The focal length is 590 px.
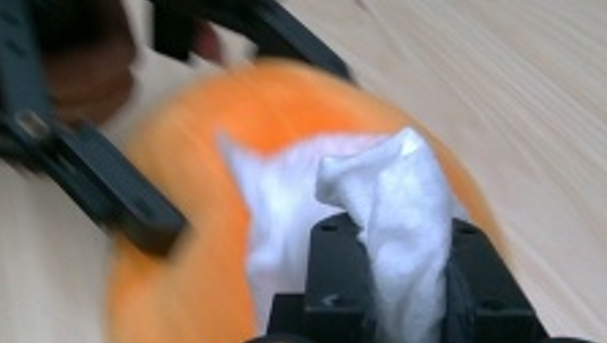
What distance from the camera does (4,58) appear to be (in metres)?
0.158

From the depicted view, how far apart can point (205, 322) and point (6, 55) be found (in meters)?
0.094

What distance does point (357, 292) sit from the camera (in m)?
0.074

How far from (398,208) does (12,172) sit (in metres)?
0.261

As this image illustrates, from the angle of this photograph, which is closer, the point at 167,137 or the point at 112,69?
the point at 167,137

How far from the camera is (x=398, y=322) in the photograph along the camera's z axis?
0.084 meters

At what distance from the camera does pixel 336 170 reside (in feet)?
0.324

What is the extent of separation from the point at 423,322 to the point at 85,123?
10.5 cm

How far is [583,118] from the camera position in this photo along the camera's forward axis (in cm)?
30.1

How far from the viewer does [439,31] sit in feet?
1.205

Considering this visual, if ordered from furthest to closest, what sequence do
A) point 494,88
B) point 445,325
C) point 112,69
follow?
point 494,88 > point 112,69 > point 445,325

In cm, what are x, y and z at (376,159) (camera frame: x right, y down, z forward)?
(1.2, -0.2, 9.5)

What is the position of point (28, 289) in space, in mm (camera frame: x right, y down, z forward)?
(-112, 49, 244)

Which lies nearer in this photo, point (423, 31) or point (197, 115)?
point (197, 115)

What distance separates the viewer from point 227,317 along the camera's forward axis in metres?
0.109

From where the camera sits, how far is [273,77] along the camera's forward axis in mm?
170

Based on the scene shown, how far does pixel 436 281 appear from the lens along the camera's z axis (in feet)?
0.276

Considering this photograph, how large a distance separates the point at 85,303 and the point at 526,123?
0.740 ft

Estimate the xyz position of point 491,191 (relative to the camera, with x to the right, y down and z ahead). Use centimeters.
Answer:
(8.7, 1.0, 26.9)

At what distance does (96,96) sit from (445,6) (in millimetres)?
247

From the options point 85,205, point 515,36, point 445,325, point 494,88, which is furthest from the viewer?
point 515,36

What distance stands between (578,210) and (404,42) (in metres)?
0.154
